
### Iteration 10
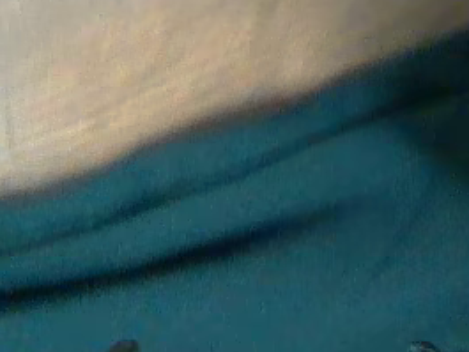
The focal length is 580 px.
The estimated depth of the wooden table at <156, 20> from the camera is 10.0 inches.
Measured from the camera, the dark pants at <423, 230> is 7.8 inches away.
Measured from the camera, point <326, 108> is 8.5 inches away.
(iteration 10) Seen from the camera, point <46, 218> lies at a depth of 10.7 inches.

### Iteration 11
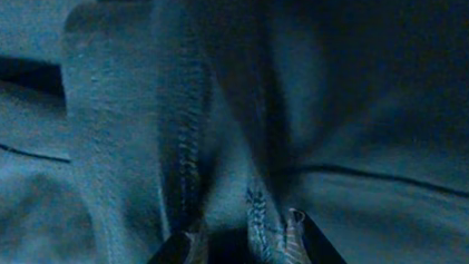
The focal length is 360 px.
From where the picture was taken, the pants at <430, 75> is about 3.6 inches away.
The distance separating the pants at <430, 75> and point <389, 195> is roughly 1.5 inches.
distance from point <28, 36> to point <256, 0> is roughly 2.8 inches

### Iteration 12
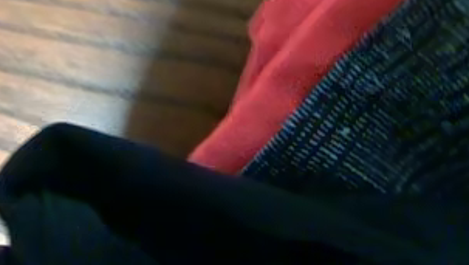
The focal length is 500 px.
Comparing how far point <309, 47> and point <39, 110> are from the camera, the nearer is point <309, 47>.
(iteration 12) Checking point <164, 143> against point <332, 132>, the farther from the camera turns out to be point <164, 143>.
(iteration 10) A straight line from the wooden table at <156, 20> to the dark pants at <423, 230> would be 5.7 inches long.
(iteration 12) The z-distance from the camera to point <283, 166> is 4.1 inches.
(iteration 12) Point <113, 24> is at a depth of 5.1 inches.
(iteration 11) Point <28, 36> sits 4.3 inches from the camera.
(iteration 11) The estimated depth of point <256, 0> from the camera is 3.5 inches.
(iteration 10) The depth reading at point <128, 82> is 10.2 inches.
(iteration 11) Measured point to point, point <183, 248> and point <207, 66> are 1.6 inches apart.
